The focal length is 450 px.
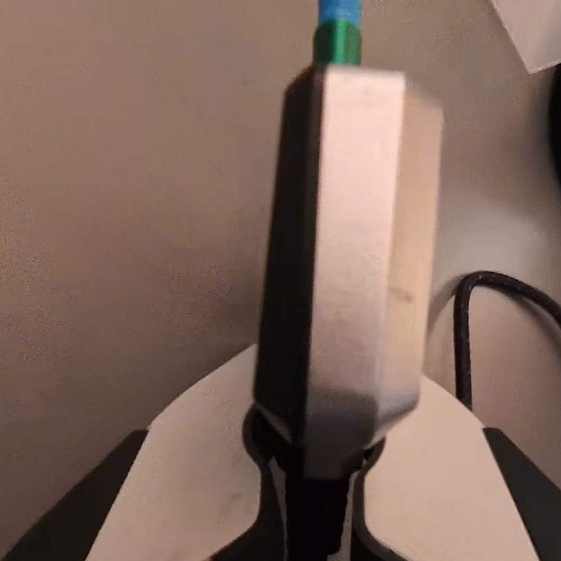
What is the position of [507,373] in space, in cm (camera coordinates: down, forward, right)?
(5.1, 22.9, 12.4)

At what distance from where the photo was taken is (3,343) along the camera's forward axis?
0.11 meters

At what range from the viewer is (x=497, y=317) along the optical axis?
229 millimetres

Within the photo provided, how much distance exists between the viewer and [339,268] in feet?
0.17

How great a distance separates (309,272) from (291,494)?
59 mm

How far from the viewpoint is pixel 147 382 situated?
0.398ft

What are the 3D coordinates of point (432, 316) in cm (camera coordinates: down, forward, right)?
(1.7, 19.6, 6.9)

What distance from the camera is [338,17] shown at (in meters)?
0.09

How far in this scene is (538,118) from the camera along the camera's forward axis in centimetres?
27.8

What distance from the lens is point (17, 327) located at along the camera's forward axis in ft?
0.35

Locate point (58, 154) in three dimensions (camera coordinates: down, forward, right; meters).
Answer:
(-0.027, 0.121, -0.051)

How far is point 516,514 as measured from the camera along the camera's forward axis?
0.07m

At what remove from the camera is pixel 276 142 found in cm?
16.1
